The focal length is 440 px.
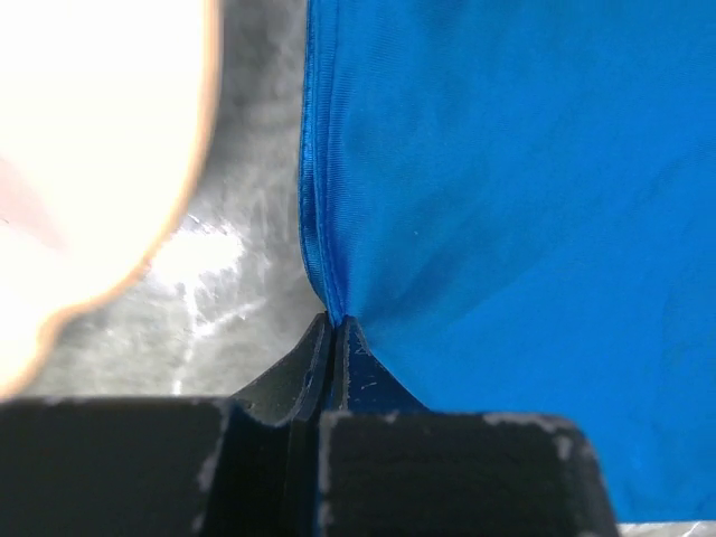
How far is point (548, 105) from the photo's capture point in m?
0.137

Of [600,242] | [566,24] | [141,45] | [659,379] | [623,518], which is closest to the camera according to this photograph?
[141,45]

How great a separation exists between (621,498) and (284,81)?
24.8 centimetres

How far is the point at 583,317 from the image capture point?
173mm

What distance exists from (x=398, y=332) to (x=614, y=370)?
0.100 m

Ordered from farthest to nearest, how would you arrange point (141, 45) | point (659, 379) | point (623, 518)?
1. point (623, 518)
2. point (659, 379)
3. point (141, 45)

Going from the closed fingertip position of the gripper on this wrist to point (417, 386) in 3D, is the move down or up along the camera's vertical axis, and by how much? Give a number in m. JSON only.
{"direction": "down", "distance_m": 0.028}

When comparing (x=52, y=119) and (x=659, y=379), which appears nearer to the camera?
(x=52, y=119)

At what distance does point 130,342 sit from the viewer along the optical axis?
15.4cm

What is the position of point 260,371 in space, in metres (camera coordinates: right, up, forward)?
(-0.036, -0.038, 0.166)

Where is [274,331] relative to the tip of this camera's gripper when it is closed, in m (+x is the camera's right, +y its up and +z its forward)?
(-0.024, -0.004, 0.010)

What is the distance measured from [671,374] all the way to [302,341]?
0.175 m

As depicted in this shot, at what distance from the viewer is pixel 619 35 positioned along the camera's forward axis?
5.11 inches

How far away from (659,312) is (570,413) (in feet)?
0.186

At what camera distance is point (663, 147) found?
14.7cm

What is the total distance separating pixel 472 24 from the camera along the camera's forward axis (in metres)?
0.124

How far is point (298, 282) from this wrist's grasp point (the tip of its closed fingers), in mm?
20

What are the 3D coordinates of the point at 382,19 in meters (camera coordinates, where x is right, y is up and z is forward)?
(0.007, 0.070, 0.121)

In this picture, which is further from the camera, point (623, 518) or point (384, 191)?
point (623, 518)

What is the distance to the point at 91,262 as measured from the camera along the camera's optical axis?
0.344ft

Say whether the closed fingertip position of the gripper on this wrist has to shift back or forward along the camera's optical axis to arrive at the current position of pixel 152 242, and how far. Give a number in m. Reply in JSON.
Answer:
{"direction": "back", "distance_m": 0.046}

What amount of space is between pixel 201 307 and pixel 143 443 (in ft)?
0.412

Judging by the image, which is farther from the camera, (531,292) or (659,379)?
(659,379)

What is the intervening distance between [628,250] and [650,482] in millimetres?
135

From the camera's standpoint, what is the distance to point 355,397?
7.8 cm

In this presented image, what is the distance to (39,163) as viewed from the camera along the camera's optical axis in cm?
10.2

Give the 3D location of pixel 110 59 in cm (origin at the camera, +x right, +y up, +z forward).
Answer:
(-5.4, 4.6, 9.5)
